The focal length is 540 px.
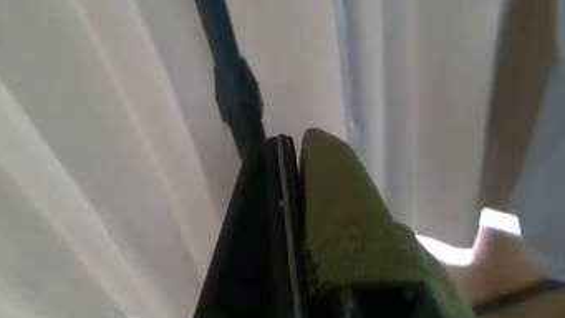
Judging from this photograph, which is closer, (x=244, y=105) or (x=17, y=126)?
(x=244, y=105)

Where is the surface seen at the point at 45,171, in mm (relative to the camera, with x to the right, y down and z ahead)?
(-330, 17, 736)

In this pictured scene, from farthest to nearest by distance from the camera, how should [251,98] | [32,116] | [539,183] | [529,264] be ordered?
[529,264]
[539,183]
[32,116]
[251,98]

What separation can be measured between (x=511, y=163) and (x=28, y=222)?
0.83 meters

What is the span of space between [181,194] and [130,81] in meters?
0.24

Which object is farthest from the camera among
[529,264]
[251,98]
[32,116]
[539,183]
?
[529,264]

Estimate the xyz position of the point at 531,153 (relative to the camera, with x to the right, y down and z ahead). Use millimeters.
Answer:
(384, -8, 861)

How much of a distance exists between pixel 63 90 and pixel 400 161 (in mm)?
560

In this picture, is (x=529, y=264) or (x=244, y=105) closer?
(x=244, y=105)

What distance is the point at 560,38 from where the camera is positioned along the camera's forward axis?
2.007 feet

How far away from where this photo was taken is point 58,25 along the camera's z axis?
1.980 ft

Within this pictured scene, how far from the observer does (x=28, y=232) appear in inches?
33.68

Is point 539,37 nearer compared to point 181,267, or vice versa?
point 539,37

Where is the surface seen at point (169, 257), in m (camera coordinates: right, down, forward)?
(-0.210, 0.182, 0.988)

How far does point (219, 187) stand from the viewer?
0.83m

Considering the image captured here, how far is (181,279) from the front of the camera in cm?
105.3

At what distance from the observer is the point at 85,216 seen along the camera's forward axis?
0.82 meters

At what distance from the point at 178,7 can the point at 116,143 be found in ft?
0.79

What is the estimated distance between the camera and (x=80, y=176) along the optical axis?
745mm

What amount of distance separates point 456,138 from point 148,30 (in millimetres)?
573

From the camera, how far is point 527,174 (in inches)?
34.37

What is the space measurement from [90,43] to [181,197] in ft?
1.06

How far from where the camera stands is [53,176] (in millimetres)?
740
